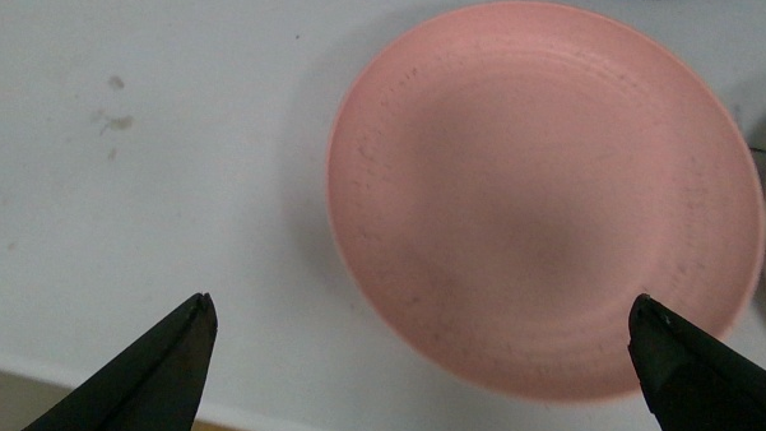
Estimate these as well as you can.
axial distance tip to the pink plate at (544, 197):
170 mm
